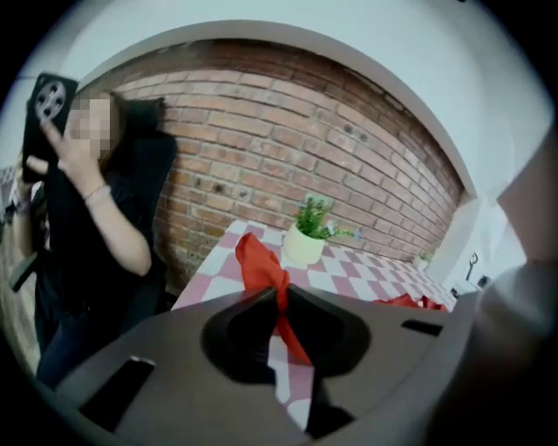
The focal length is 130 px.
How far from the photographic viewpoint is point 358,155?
42.5 centimetres

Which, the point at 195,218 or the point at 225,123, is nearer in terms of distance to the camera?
the point at 225,123

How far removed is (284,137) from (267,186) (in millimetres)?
183

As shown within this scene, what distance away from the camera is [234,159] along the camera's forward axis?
0.424 m

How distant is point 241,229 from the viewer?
0.421m

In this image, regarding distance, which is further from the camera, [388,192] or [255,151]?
[388,192]

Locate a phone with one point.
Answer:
(48,100)

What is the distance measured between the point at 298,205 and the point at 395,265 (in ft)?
1.949

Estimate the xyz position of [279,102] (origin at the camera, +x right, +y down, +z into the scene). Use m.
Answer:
(-0.001, -0.410, 0.357)

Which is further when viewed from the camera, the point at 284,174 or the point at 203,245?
the point at 203,245

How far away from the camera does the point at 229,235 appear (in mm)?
367

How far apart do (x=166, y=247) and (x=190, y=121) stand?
58.3 centimetres

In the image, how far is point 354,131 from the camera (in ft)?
1.288

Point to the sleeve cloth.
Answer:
(255, 262)

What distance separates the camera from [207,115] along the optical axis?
0.360 meters

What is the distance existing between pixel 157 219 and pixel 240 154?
49.0 centimetres

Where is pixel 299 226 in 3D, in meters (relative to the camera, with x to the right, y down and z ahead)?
(0.055, 0.012, 0.361)

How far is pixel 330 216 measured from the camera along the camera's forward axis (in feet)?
1.672

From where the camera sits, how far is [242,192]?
1.531 ft
